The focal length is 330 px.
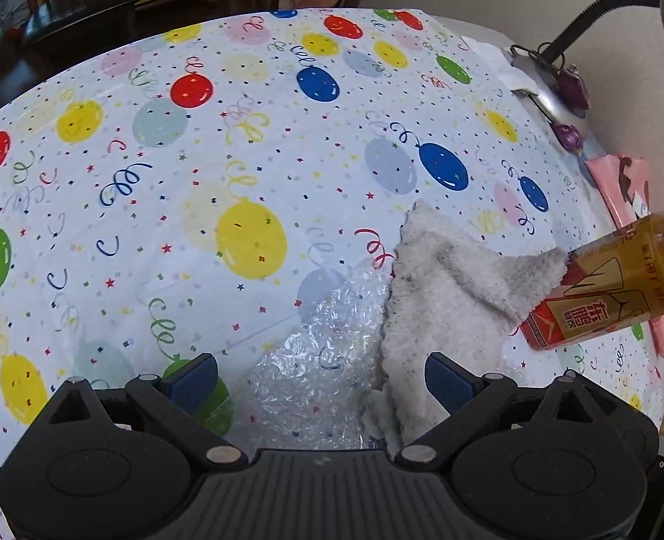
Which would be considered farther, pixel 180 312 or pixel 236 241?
pixel 236 241

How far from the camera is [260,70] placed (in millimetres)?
243

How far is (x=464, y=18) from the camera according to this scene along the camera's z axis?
21.94 inches

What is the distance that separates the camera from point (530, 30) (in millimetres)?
461

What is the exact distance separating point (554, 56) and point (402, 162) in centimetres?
41.7

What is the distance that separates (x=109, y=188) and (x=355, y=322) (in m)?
0.18

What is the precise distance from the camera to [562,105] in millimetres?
373

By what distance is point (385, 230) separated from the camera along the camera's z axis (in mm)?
225

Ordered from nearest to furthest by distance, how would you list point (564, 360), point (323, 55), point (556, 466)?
point (556, 466), point (564, 360), point (323, 55)

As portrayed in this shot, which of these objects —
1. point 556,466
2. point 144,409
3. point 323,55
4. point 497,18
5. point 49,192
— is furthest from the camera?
point 497,18

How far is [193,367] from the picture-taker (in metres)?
0.12

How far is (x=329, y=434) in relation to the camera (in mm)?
172

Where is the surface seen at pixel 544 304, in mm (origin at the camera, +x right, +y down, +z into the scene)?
(156, 24, 208)

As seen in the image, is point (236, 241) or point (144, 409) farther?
point (236, 241)

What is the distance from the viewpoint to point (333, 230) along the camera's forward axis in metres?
0.21

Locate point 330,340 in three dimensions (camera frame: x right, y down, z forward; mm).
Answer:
(-1, 41, 190)

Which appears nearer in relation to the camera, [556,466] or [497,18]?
[556,466]

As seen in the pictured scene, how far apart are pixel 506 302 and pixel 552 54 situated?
468mm

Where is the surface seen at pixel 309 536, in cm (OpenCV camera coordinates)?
(-0.3, 3.8, 3.6)

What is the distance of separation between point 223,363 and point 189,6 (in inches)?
73.92

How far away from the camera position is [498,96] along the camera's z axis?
1.139 feet

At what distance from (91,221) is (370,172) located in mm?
196

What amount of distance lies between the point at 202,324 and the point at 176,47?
24.8 cm
